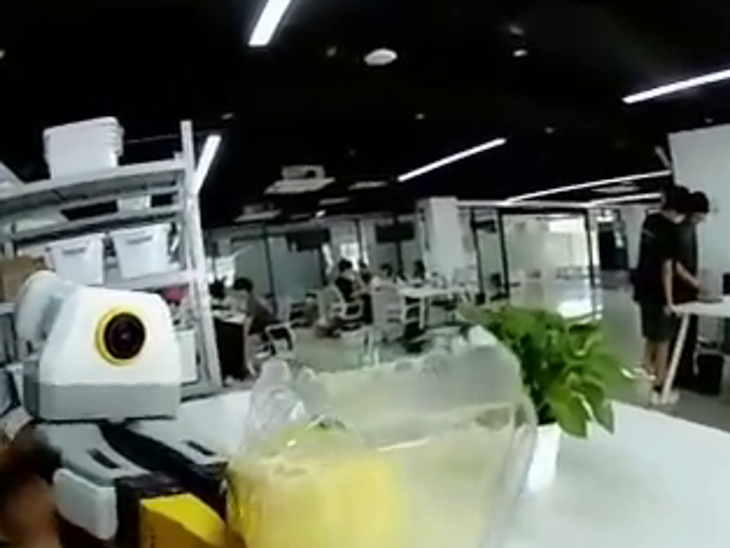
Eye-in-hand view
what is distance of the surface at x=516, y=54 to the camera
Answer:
11.0 feet
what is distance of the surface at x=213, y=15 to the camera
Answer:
8.4 feet
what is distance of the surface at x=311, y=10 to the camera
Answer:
8.8 feet
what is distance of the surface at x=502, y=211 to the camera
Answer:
19.3 feet
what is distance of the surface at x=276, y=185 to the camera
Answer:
18.1 feet
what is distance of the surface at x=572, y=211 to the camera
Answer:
19.1 feet
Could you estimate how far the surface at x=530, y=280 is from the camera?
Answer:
18.9 feet
